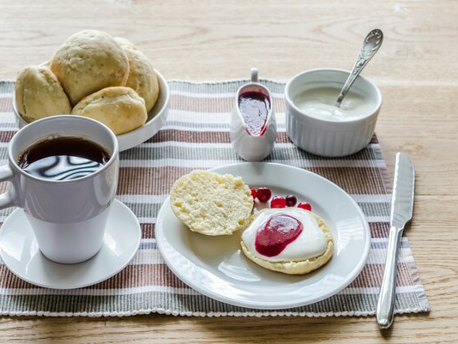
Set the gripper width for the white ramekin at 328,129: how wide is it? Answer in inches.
About 4.0 inches.

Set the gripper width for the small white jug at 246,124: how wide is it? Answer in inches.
About 1.8 inches.

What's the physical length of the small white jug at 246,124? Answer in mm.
About 98 millimetres.

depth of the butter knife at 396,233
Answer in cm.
About 98.7 centimetres.

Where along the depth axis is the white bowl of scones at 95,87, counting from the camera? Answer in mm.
About 1054 millimetres.

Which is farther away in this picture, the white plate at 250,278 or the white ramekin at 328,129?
The white ramekin.

